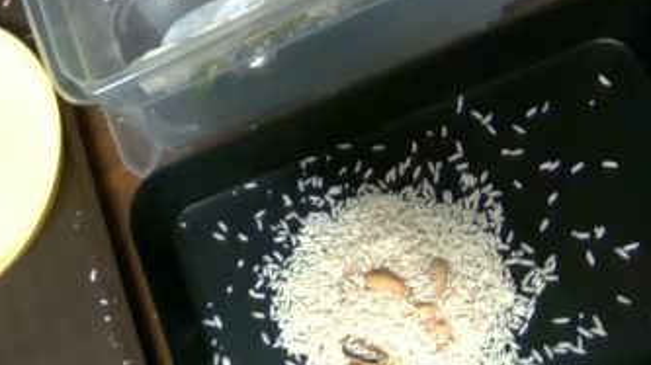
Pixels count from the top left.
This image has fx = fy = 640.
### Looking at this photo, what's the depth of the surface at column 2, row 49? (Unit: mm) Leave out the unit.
357

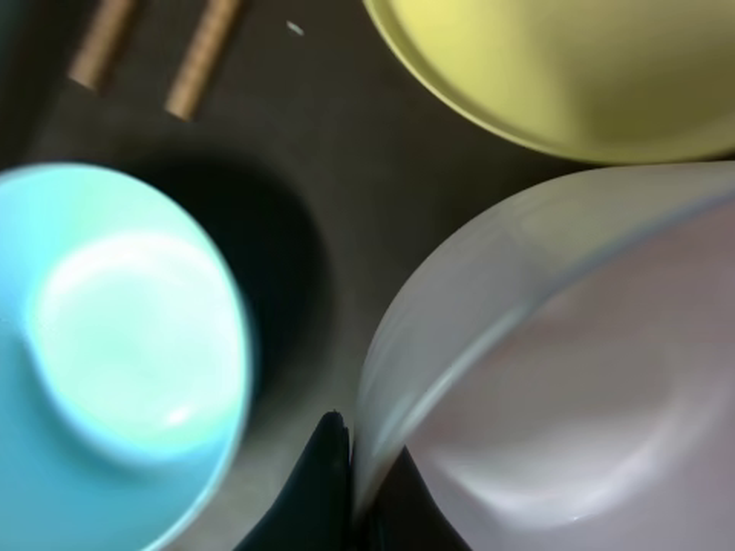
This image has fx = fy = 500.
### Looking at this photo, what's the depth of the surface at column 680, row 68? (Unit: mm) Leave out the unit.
178

